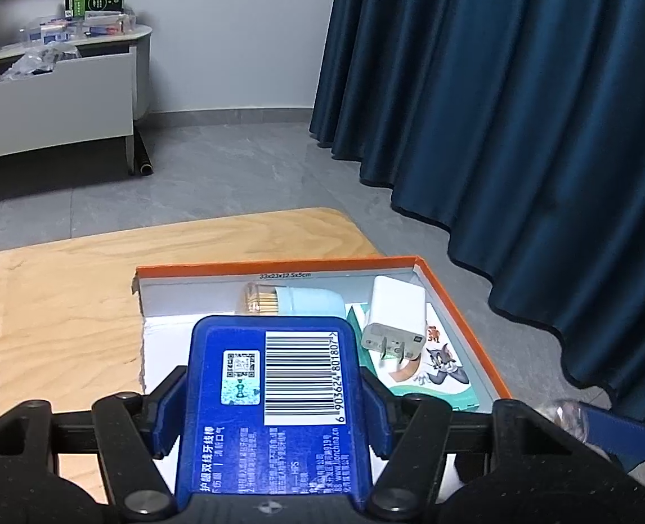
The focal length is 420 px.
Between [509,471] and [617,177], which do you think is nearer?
[509,471]

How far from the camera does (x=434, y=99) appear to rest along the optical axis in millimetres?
1082

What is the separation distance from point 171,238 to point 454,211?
1.00 m

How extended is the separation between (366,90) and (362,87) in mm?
16

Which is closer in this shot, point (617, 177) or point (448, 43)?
point (617, 177)

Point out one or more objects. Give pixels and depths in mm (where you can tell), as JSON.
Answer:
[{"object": "orange-rimmed cardboard tray", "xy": [461, 313]}, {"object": "glossy blue floss-pick box", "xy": [275, 392], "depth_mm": 120}]

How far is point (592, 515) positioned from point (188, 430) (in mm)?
100

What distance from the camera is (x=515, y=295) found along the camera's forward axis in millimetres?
962

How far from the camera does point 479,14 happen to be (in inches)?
35.31

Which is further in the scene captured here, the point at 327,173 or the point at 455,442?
the point at 327,173

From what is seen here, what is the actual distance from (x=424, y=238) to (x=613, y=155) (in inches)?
23.94

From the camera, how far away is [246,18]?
1.33 meters

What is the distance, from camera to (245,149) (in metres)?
1.45

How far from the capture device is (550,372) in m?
0.86

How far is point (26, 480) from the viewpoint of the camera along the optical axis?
52mm

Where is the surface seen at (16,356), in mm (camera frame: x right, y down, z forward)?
(-210, 64, 230)

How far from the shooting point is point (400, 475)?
0.07 metres

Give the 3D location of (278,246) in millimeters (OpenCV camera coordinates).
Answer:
(-40, -14, 386)
